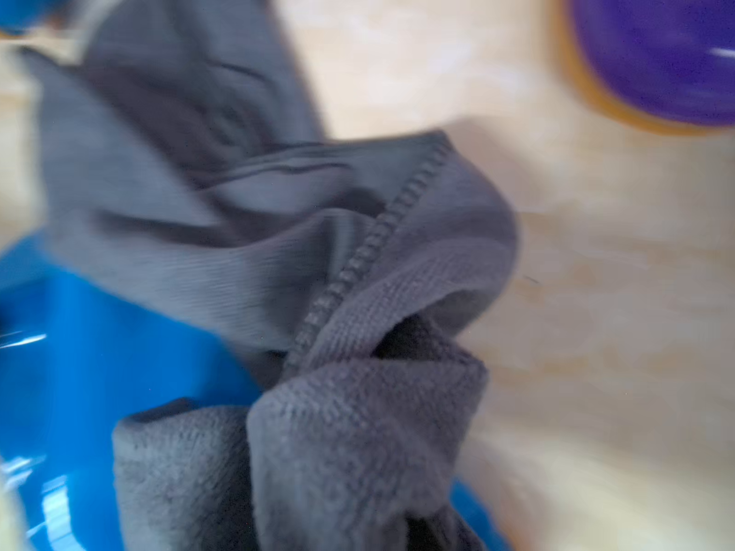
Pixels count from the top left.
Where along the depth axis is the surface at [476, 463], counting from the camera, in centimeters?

13.8 cm

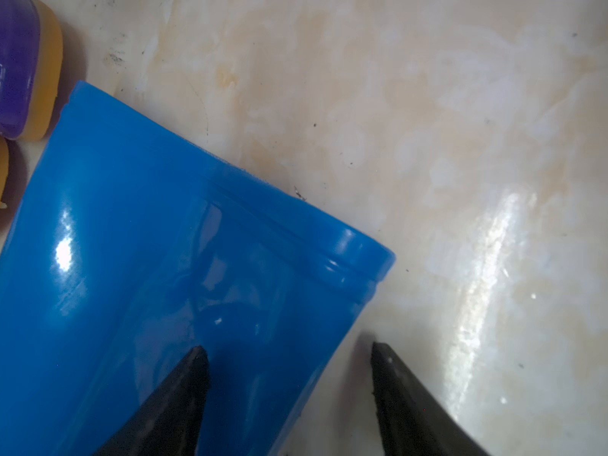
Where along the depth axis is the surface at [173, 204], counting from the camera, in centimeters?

10.4 cm

